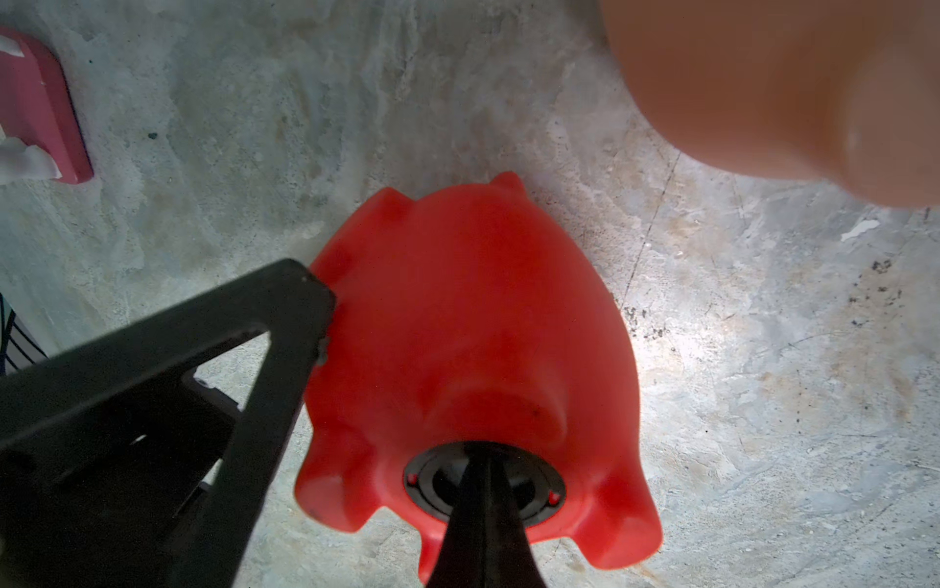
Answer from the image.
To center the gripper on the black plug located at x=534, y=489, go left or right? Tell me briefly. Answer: Relative to the gripper, the black plug located at x=534, y=489 is on the right.
